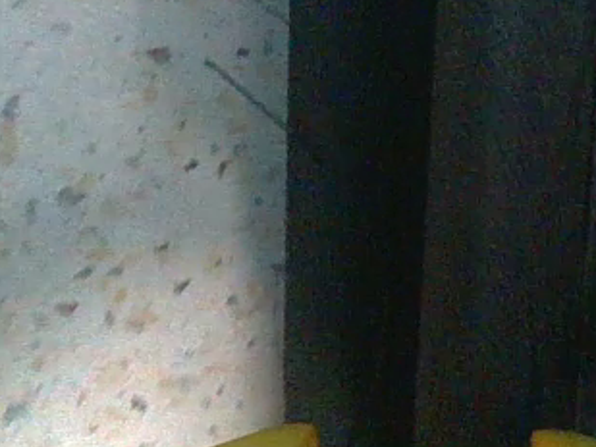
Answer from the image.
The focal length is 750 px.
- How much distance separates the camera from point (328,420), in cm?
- The camera is 11.4 cm from point (328,420).
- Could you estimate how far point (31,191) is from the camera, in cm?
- Estimated at 10.8 cm.
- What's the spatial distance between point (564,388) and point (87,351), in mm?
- About 68 mm apart.
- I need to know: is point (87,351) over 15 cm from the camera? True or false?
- False.
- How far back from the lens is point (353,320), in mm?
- Close to 109 mm.
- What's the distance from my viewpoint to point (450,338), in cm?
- It's 9.2 cm away.
